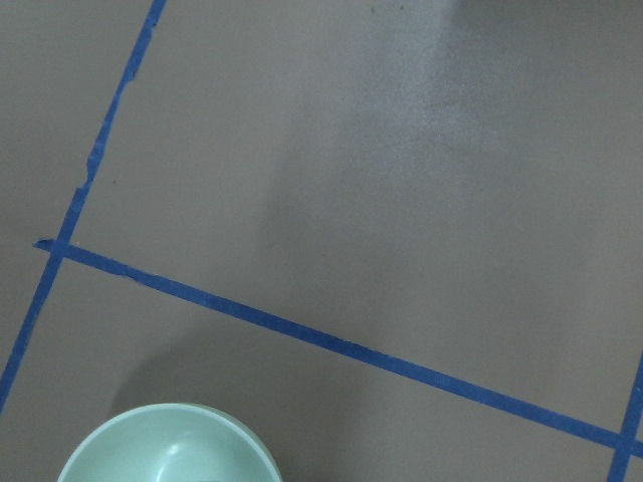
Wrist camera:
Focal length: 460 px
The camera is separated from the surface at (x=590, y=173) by 31.5 centimetres.
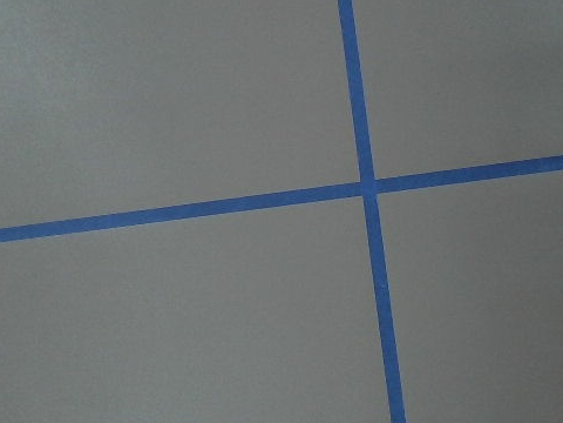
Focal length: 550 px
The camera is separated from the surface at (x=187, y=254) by 39.3 centimetres.
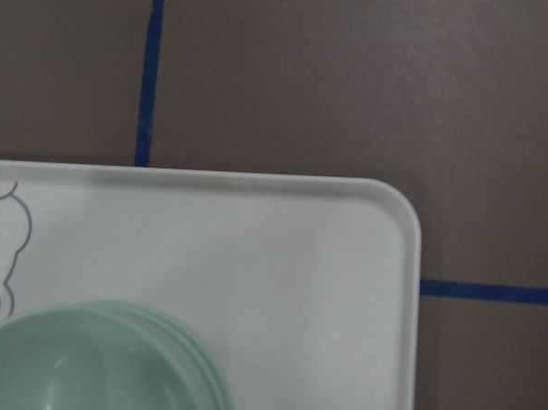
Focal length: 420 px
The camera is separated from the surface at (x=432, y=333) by 25.1 centimetres.
